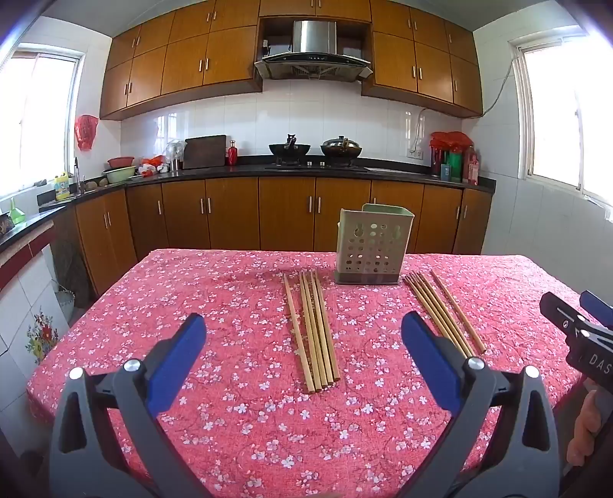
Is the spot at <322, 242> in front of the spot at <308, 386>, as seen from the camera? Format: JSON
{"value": false}
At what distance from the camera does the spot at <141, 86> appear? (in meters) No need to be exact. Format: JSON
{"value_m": 1.3}
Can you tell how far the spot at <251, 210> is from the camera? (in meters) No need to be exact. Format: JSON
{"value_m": 1.5}
